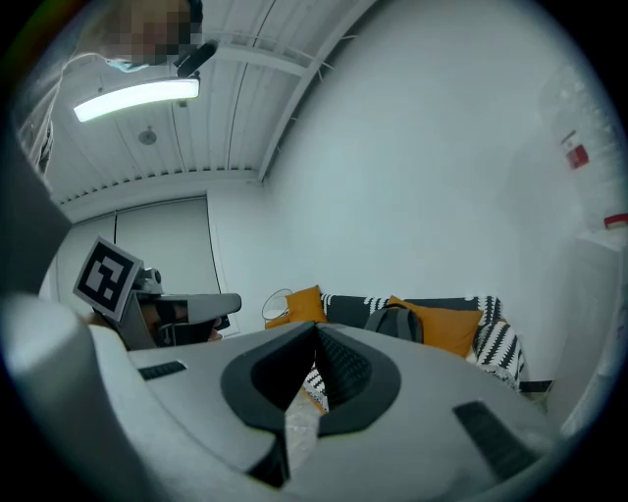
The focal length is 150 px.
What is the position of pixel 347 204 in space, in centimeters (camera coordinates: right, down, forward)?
(24.9, -34.1, 108.9)

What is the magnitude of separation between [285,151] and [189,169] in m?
1.597

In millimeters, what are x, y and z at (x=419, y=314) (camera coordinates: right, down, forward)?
(498, 312, 588)

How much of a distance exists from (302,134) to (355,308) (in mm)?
1822

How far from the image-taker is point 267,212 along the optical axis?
8.024 ft

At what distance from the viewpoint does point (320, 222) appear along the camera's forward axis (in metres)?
1.398

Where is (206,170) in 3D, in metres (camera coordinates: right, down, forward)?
(-1.806, -1.315, 1.963)

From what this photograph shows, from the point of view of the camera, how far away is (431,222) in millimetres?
635

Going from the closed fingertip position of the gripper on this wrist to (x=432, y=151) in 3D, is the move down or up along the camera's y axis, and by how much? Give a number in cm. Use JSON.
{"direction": "up", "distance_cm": 53.8}

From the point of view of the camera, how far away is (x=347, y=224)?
1120 millimetres

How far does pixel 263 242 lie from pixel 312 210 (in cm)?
121.3

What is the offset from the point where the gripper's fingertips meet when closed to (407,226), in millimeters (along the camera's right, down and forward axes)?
(526, -177, 642)

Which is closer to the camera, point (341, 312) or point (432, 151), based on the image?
point (432, 151)

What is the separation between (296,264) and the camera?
1.957 metres

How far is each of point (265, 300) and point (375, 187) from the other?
2121 mm

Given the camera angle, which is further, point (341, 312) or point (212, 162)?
point (212, 162)

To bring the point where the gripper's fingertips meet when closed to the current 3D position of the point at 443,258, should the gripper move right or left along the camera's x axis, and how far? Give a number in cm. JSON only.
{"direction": "right", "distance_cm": 64.9}

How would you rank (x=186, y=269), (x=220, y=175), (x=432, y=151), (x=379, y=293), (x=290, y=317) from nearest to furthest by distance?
1. (x=432, y=151)
2. (x=379, y=293)
3. (x=290, y=317)
4. (x=186, y=269)
5. (x=220, y=175)

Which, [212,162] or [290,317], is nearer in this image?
[290,317]

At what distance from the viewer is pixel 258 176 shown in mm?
2380

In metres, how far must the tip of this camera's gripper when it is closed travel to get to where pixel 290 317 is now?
1.502

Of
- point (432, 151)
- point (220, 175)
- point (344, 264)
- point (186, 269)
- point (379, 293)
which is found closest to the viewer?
point (432, 151)

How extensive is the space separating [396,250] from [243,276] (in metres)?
2.063

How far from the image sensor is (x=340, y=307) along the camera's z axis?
1282 millimetres

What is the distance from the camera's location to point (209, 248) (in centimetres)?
205.6

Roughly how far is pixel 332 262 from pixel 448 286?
36.41 inches

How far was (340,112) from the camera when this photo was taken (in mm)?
940
